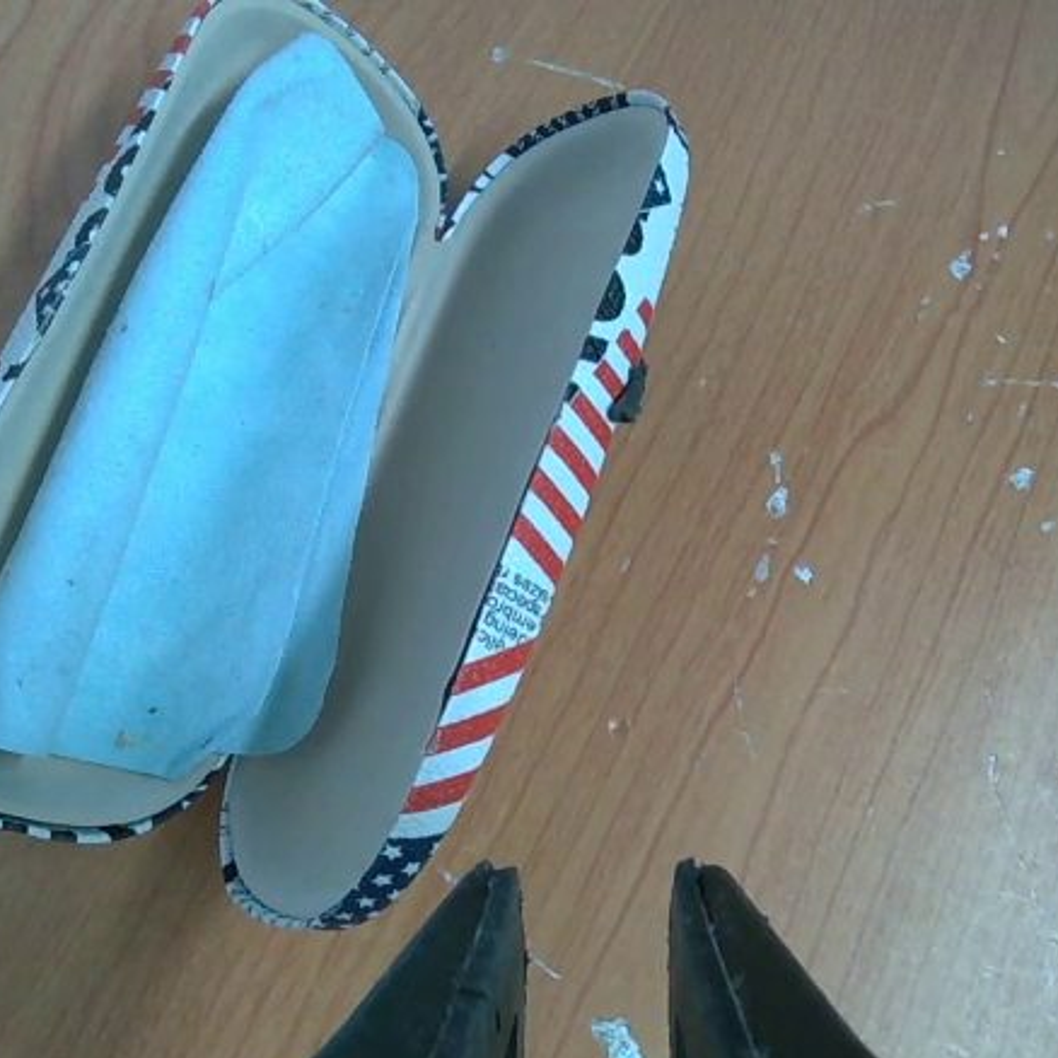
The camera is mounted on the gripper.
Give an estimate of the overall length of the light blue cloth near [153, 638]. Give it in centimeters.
I'd guess 13.4 centimeters.

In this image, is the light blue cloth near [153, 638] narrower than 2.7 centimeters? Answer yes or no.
no

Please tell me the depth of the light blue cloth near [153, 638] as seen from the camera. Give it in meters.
It's about 0.164 meters away.

